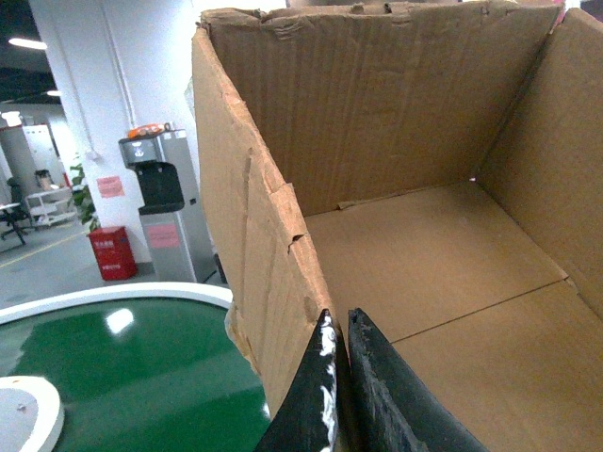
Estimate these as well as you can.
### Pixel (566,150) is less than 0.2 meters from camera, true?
nope

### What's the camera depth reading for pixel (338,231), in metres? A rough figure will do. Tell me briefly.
Seen from the camera, pixel (338,231) lies at a depth of 0.36 meters.

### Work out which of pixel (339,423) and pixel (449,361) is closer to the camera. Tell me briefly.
Weighing pixel (339,423) against pixel (449,361) for camera distance, the nearer is pixel (339,423).

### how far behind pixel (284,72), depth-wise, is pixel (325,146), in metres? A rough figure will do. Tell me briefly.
The front-to-back separation from pixel (284,72) back to pixel (325,146) is 0.06 meters.

